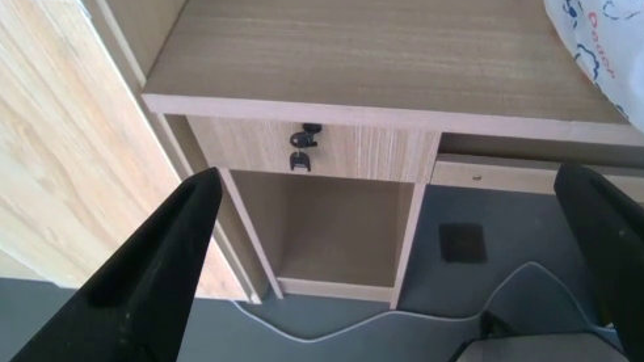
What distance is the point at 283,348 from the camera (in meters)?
0.94

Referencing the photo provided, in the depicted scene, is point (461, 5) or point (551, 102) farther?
point (461, 5)

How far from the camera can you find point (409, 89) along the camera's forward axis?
1.397 ft

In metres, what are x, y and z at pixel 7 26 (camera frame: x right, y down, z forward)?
(-0.276, -0.135, 0.399)

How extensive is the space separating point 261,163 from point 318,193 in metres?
0.49

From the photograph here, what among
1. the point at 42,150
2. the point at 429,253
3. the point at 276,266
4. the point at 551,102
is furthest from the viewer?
the point at 429,253

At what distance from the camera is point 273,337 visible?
37.35 inches

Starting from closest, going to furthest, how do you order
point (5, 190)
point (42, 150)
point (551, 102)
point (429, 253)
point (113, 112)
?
point (551, 102), point (113, 112), point (42, 150), point (5, 190), point (429, 253)

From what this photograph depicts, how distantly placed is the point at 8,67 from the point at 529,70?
0.52 m

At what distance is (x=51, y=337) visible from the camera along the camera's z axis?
0.08 metres

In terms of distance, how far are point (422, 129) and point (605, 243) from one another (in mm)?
331

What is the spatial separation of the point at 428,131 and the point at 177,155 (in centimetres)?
29.8

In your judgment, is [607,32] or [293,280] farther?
[293,280]

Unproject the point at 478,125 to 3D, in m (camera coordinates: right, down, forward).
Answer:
(0.151, -0.053, 0.413)

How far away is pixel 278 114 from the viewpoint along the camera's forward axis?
0.44 meters

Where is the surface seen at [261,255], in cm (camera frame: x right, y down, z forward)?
(-11.0, 13.8, 79.6)

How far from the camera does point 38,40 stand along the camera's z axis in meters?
0.40

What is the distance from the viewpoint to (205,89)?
0.44 meters

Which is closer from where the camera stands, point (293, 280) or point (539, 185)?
point (539, 185)

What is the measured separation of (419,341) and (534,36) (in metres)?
0.69

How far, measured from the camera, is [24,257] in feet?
2.79

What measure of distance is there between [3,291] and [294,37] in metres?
1.02

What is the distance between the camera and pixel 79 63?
16.53 inches
